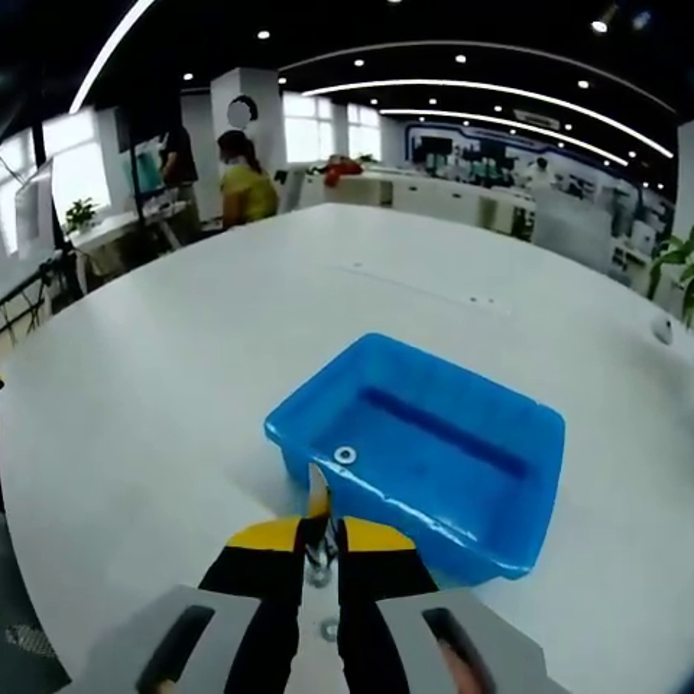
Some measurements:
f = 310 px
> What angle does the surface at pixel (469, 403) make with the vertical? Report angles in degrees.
8
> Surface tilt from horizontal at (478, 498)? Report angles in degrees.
1
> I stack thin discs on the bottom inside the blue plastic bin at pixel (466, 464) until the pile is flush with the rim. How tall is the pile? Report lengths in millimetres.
51
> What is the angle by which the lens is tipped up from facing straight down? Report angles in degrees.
54
